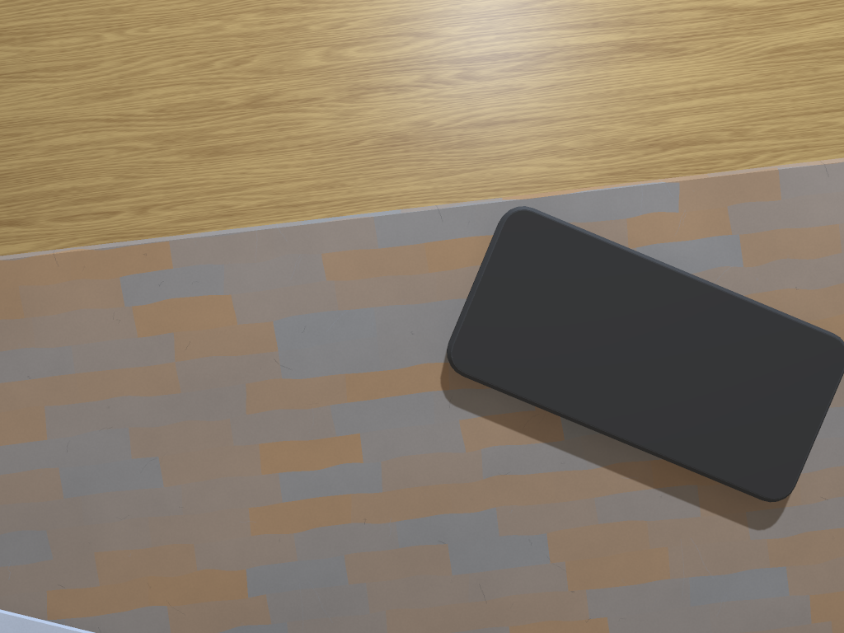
[INFO] depth reading for the phone at x=647, y=354: 26.1 cm
[INFO] viewer distance to the point at x=565, y=183: 107.7 cm
[INFO] the phone at x=647, y=354 to the point at x=565, y=183 dist: 86.3 cm
[INFO] real distance the point at x=495, y=231 to the point at x=289, y=22: 96.3 cm
[INFO] distance from the point at x=117, y=25 to the point at x=668, y=58: 92.1 cm
[INFO] lens-to-point at x=105, y=246 distance: 26.9 cm
[INFO] the point at x=668, y=58 camera depth: 107.3 cm
